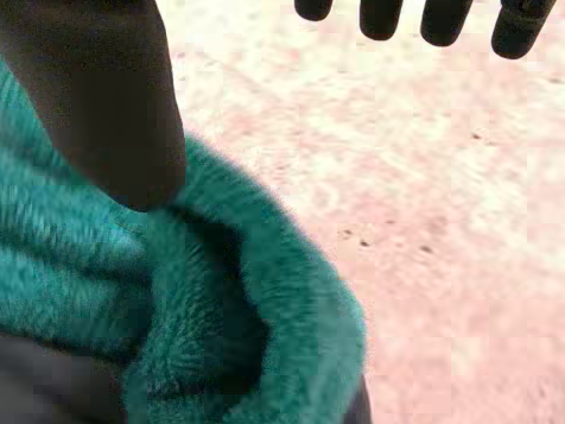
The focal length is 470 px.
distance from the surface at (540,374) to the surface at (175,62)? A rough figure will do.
58cm
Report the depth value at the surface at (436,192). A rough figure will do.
55cm
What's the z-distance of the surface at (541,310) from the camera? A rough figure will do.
55cm
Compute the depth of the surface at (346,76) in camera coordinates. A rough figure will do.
54cm
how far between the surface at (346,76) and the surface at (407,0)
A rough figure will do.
11cm
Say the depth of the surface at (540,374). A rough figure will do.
56cm
